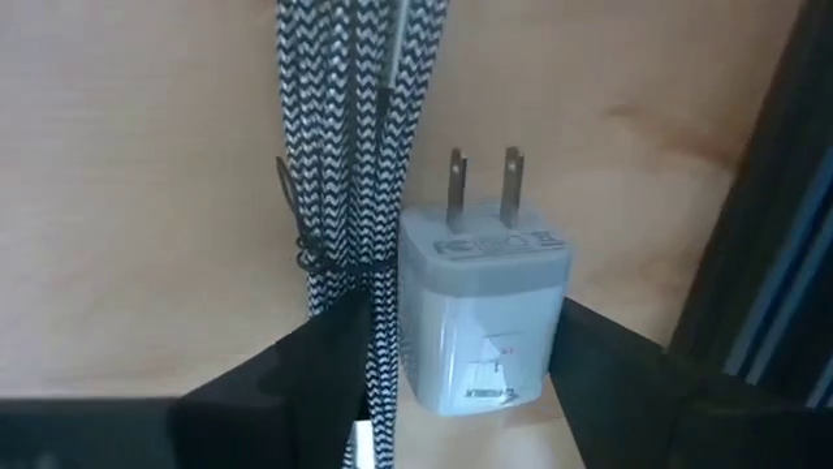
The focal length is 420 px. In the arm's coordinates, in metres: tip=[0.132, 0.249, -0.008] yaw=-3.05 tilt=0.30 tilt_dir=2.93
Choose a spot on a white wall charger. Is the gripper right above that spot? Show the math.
White wall charger: at (484, 313)
Going straight down, the gripper lands at: (453, 304)
Gap right in the image ≈ -0.004 m
Gap up in the image ≈ 0.015 m (as if seen from straight overhead; perspective puts the point's pixel below the landing spot)
Image right, in the arm's axes = (cos(yaw), sin(yaw)) = (cos(-3.05), sin(-3.05)) = (-0.996, -0.091)
Image up, in the arm's axes = (-sin(yaw), cos(yaw)) = (0.091, -0.996)
Move = gap right * image right + gap up * image up = -0.004 * (-0.996, -0.091) + 0.015 * (0.091, -0.996) = (0.005, -0.015) m
Target = tip + move = (0.132, 0.249) + (0.005, -0.015) = (0.137, 0.234) m
Distance to move = sqrt(0.005^2 + (-0.015)^2) = 0.016 m
Lined up (within 0.02 m)? 0.016 < 0.02, so yes
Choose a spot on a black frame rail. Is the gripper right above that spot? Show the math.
Black frame rail: at (768, 235)
Going straight down, the gripper lands at: (453, 304)
Gap right in the image ≈ 0.094 m
Gap up in the image ≈ 0.010 m
Image right, in the arm's axes = (cos(yaw), sin(yaw)) = (cos(-3.05), sin(-3.05)) = (-0.996, -0.091)
Image up, in the arm's axes = (-sin(yaw), cos(yaw)) = (0.091, -0.996)
Move = gap right * image right + gap up * image up = 0.094 * (-0.996, -0.091) + 0.010 * (0.091, -0.996) = (-0.093, -0.019) m
Target = tip + move = (0.132, 0.249) + (-0.093, -0.019) = (0.039, 0.230) m
Distance to move = sqrt((-0.093)^2 + (-0.019)^2) = 0.095 m
Lined up (within 0.02 m)? 0.095 >= 0.02, so no
